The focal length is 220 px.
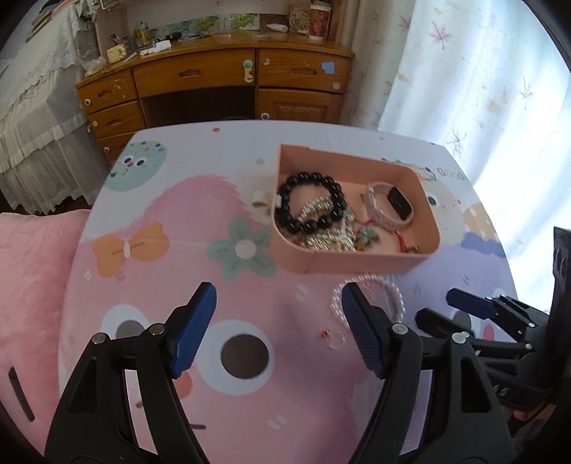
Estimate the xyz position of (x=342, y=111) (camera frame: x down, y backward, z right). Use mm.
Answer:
(-453, -778, 250)

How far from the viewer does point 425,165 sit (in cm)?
32.4

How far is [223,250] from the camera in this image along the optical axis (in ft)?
0.70

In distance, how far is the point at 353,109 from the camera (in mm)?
679

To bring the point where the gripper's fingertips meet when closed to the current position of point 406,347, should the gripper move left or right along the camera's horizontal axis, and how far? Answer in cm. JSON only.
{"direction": "right", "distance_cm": 4.5}

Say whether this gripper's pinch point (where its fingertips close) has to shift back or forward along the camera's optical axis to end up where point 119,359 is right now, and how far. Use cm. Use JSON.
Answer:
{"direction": "back", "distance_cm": 7.4}

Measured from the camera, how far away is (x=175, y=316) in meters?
0.08

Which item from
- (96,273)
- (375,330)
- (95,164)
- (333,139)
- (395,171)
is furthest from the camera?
(95,164)

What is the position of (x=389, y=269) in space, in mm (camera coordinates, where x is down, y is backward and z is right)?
(45, -195, 107)

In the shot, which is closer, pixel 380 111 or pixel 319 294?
pixel 319 294

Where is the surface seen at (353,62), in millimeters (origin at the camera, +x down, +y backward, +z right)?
(-596, -617, 270)

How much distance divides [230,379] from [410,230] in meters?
0.25

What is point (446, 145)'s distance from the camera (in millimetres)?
385

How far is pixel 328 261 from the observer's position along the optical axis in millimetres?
181

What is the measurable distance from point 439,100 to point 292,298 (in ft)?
1.80

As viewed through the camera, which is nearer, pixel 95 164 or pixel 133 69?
pixel 133 69

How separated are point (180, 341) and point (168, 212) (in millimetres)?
199

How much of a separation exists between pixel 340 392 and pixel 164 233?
236 mm

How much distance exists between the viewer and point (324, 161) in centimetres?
24.9

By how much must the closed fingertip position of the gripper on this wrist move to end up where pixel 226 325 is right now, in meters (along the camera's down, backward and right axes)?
(0.053, -0.042, -0.047)

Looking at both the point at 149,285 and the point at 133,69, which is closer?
the point at 149,285

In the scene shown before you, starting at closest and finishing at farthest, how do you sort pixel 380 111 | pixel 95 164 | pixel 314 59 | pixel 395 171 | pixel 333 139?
1. pixel 395 171
2. pixel 333 139
3. pixel 380 111
4. pixel 314 59
5. pixel 95 164

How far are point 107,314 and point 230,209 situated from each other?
0.600ft

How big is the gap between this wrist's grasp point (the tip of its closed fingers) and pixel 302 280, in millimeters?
75

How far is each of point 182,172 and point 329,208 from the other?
7.74 inches

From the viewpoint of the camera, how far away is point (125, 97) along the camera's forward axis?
2.043 feet

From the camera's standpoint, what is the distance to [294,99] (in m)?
0.74
